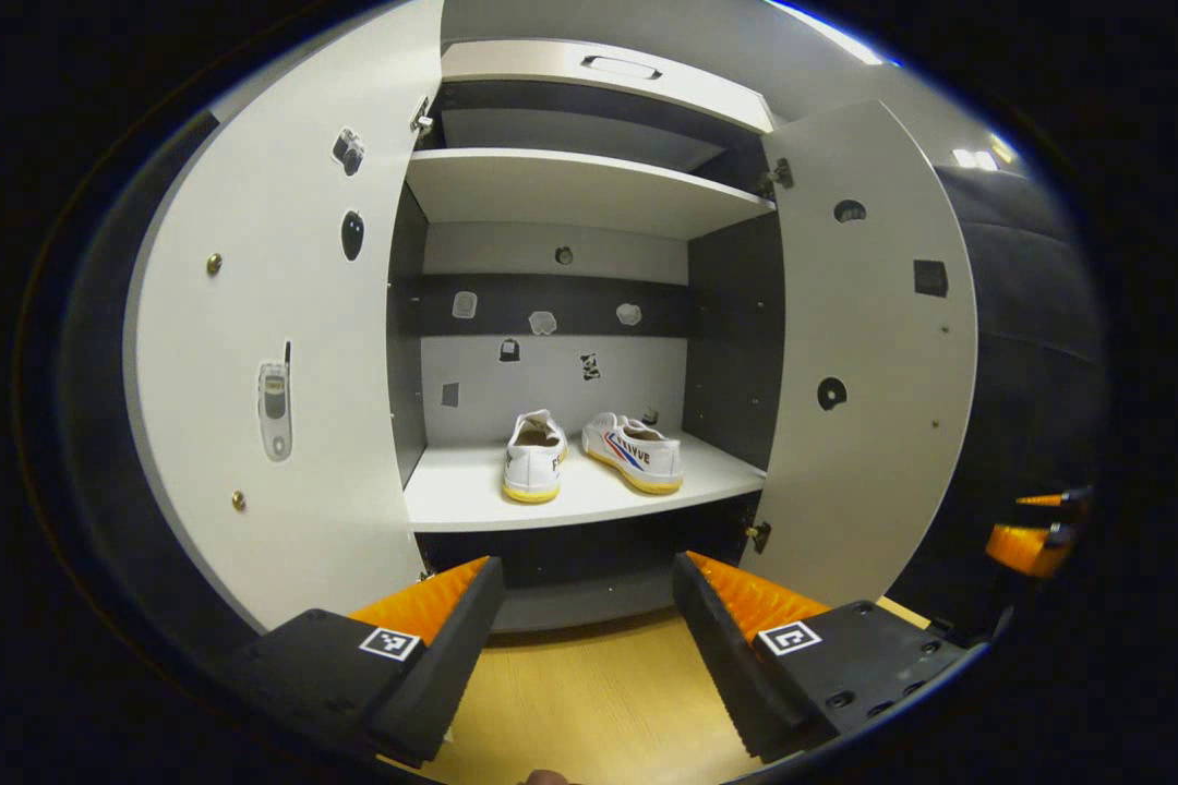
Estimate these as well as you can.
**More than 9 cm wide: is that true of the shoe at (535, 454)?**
No.

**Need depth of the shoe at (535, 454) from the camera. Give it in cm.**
About 37.1 cm.

